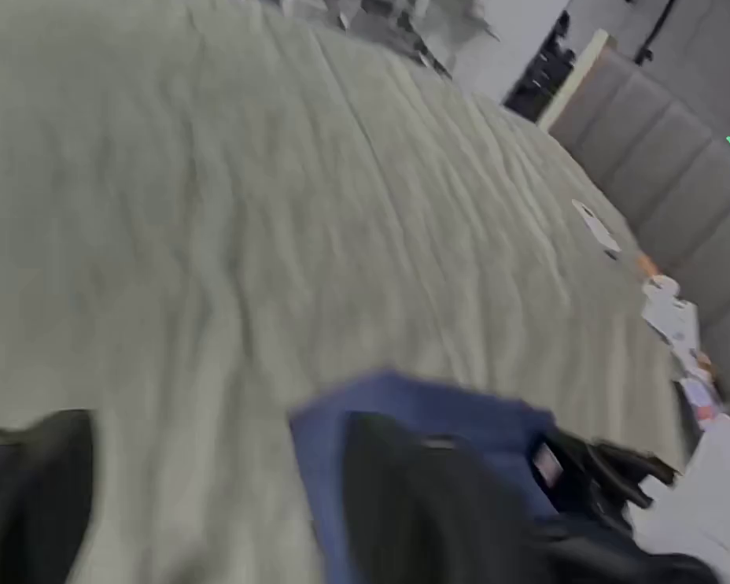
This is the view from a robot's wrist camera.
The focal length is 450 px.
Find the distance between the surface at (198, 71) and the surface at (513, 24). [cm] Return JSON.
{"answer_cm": 317.0}
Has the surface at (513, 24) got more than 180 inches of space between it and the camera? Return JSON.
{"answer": false}
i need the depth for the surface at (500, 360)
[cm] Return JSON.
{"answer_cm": 39.2}
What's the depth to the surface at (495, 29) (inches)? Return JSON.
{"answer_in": 118.8}
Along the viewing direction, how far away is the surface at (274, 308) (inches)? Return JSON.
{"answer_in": 11.0}
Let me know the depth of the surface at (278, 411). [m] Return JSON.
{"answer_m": 0.238}
